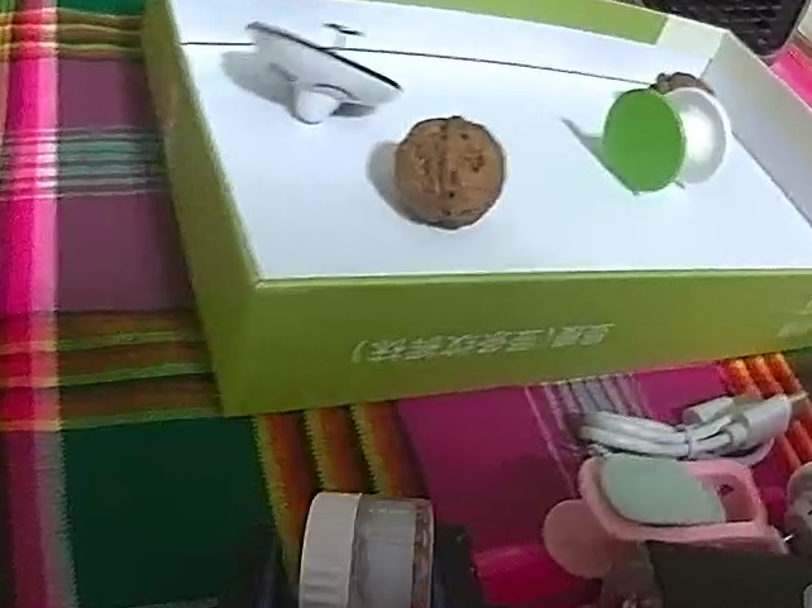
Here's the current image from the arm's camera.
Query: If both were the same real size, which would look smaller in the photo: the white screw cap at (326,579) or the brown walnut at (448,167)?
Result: the brown walnut
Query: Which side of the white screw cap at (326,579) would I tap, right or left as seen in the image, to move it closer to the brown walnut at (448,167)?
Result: left
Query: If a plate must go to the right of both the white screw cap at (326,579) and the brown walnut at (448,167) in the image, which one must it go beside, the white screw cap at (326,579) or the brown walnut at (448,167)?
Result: the brown walnut
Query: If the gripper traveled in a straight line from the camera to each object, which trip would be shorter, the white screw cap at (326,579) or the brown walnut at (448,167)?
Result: the white screw cap
